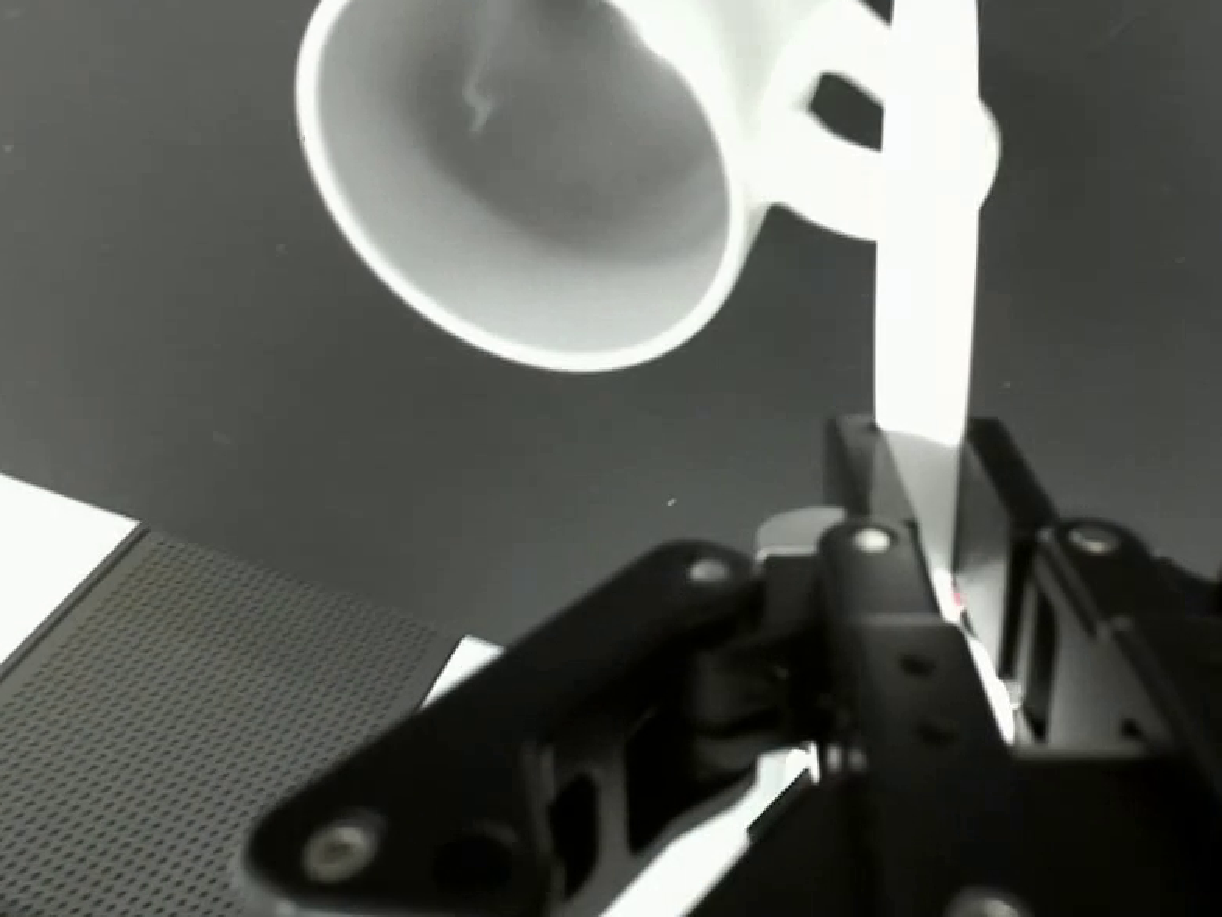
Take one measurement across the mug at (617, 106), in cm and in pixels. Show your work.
True size ≈ 12.5 cm
Edge pixels: (339, 226), (861, 2)
Size in pixels = √((861 − 339)² + (226 − 2)²) = 568 px
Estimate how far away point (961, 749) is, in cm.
8.8
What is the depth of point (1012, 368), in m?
0.355
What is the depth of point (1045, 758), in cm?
9.5
